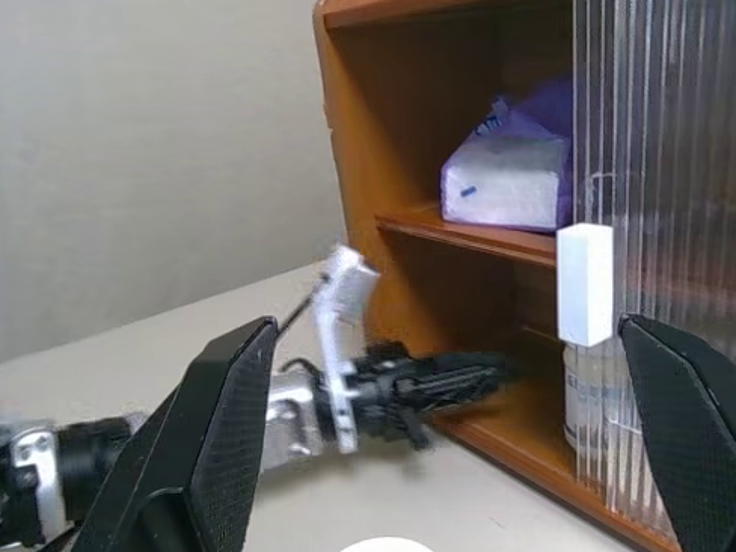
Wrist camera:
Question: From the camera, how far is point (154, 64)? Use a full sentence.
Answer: In this image, the depth of point (154, 64) is roughly 938 mm.

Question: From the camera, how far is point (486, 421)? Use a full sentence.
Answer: In this image, the depth of point (486, 421) is roughly 389 mm.

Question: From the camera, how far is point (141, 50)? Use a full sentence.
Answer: In this image, the depth of point (141, 50) is roughly 924 mm.

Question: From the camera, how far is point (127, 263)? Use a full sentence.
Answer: In this image, the depth of point (127, 263) is roughly 979 mm.

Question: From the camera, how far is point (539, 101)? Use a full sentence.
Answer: In this image, the depth of point (539, 101) is roughly 335 mm.

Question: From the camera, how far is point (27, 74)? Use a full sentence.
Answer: In this image, the depth of point (27, 74) is roughly 853 mm.

